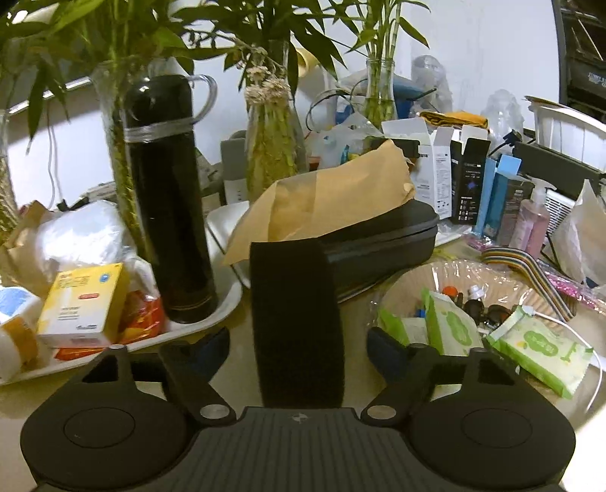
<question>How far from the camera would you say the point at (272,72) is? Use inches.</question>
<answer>9.7 inches.</answer>
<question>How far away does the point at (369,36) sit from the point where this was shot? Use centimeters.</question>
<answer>36.0 centimeters.</answer>
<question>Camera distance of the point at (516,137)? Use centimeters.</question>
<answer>39.9 centimeters.</answer>
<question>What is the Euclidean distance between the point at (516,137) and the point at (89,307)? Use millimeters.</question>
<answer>725 millimeters.</answer>
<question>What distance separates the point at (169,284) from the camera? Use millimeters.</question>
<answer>247 millimeters.</answer>
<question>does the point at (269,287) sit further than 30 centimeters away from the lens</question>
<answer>No.</answer>
